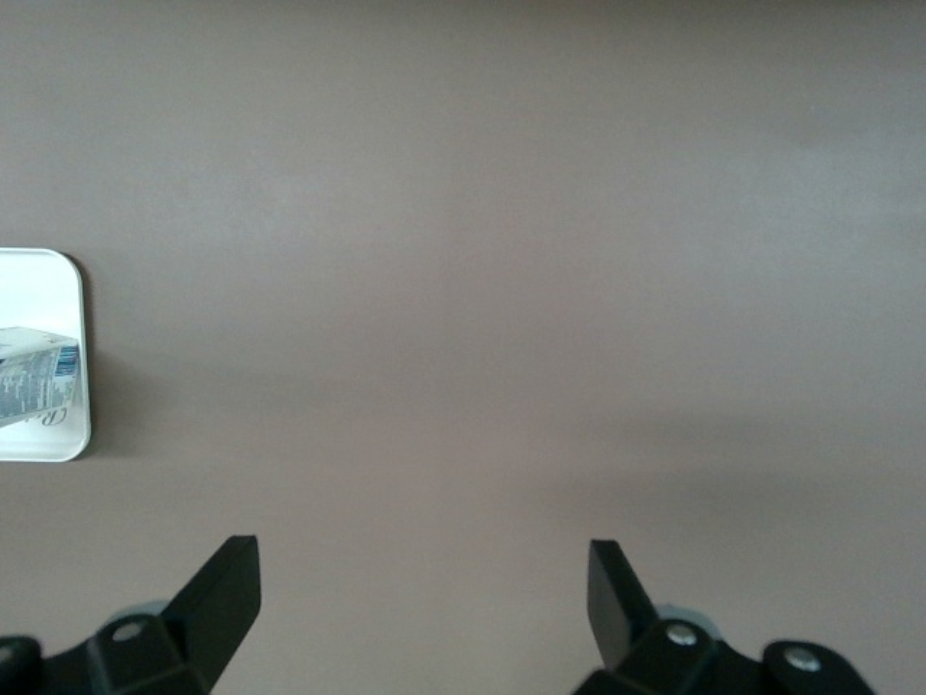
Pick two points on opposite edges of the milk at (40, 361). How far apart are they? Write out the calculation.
Actual span ≈ 8.4 cm
Opposite edges: (40, 330), (40, 414)
Span in the image = 414 − 330 = 84 px
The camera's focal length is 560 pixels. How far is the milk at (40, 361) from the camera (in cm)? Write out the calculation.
Distance from the camera = focal length × actual span / span in the image = 560 × 8.4 / 84 = 56.0 cm
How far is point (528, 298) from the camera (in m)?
0.57
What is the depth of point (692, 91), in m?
0.54
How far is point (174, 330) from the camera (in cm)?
57.6
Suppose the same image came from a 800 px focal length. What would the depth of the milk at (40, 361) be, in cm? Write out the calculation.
Distance from the camera = focal length × actual span / span in the image = 800 × 8.4 / 84 = 80.0 cm
